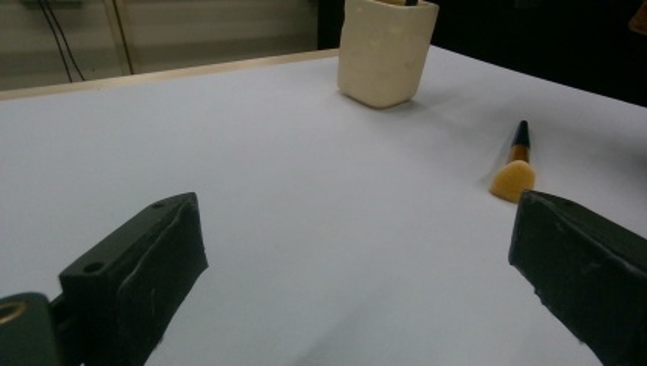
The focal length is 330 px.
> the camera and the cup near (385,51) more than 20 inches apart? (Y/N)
N
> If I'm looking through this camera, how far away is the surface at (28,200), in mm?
213
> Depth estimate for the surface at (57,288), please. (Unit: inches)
6.5
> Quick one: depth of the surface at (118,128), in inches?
11.6
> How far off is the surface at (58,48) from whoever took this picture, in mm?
1144
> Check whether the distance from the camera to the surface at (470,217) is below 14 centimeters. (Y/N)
N
